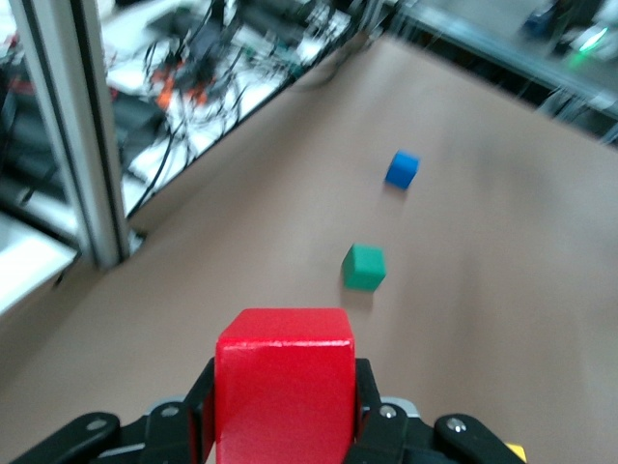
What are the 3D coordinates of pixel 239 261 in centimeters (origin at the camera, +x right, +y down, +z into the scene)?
(-10.5, 3.7, 54.8)

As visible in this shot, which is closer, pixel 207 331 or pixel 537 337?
pixel 207 331

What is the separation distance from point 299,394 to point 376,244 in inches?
20.94

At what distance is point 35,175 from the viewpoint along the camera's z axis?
1.653ft

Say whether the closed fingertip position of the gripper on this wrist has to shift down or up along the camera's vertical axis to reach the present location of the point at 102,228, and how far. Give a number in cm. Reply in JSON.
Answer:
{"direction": "up", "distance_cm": 7.1}

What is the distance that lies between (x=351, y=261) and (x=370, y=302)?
68 mm

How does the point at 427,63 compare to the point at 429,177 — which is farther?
the point at 427,63

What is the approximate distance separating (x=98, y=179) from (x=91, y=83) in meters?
0.097

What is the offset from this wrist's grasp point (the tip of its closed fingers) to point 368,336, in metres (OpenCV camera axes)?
(0.089, 0.079, 0.362)

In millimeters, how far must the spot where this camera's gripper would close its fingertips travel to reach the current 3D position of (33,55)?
294

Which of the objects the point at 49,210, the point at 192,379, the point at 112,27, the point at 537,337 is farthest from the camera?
the point at 112,27

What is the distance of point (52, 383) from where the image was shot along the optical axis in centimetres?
38.5

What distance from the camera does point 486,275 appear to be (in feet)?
2.193

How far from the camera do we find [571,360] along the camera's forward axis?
595 millimetres

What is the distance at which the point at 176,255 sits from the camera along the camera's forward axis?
1.719ft

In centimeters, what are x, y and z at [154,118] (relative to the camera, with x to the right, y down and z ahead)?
(-26.6, -19.8, 62.6)

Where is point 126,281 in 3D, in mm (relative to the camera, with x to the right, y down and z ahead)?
(-239, 59, 479)

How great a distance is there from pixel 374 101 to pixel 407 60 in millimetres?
381

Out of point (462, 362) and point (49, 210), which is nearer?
point (49, 210)

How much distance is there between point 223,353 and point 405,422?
6.2 centimetres

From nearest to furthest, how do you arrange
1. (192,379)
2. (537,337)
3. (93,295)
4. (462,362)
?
1. (192,379)
2. (93,295)
3. (462,362)
4. (537,337)

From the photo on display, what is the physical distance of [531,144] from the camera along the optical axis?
3.583 feet

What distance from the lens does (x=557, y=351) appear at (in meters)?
0.599

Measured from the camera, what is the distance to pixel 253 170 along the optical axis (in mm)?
678

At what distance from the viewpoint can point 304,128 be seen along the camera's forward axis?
812 millimetres

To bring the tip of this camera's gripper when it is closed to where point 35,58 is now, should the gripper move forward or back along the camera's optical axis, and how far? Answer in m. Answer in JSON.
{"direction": "forward", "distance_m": 0.109}

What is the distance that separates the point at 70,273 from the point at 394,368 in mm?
436
